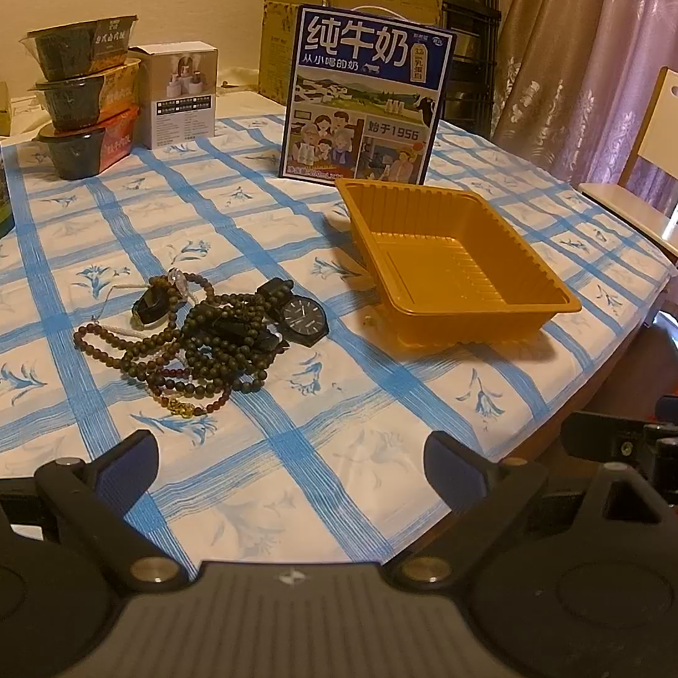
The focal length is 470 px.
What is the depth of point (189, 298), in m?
0.459
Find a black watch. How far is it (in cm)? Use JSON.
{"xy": [301, 320], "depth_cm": 42.8}
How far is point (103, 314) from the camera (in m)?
0.422
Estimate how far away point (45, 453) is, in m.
0.298
